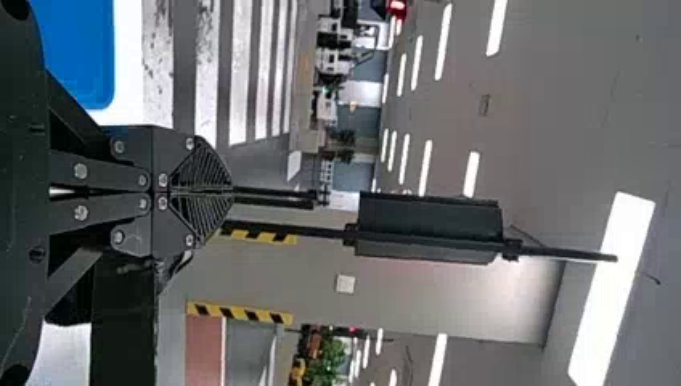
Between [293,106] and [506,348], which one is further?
[293,106]

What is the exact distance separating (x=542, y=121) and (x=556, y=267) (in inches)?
49.13

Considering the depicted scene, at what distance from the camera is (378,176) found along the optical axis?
30.667ft

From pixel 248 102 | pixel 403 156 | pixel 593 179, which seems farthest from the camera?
pixel 403 156

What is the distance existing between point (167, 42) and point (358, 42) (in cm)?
793.6

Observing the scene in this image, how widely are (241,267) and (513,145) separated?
2725mm

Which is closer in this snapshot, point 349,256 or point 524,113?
point 349,256

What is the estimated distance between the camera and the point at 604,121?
2.21 m

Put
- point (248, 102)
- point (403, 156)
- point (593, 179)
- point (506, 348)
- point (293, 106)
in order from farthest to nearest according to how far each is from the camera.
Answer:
point (403, 156) > point (293, 106) > point (248, 102) > point (506, 348) > point (593, 179)

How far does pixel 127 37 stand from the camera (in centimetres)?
45.9

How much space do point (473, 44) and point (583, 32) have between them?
7.579 ft

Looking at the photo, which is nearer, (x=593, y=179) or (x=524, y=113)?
(x=593, y=179)

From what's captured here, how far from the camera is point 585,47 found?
245.2cm

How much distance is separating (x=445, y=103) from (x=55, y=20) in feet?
19.07

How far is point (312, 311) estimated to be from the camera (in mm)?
2432

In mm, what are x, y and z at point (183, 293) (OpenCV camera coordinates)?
(-1055, 688, 2321)

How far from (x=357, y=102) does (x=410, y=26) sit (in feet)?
7.26

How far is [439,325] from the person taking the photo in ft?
8.08

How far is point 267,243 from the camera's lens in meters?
2.34

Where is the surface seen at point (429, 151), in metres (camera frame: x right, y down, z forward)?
(1.563, -0.691, 6.159)

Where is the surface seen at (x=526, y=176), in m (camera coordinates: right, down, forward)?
(1.639, -0.132, 3.073)

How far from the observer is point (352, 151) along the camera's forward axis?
363.14 inches

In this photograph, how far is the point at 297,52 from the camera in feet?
19.17
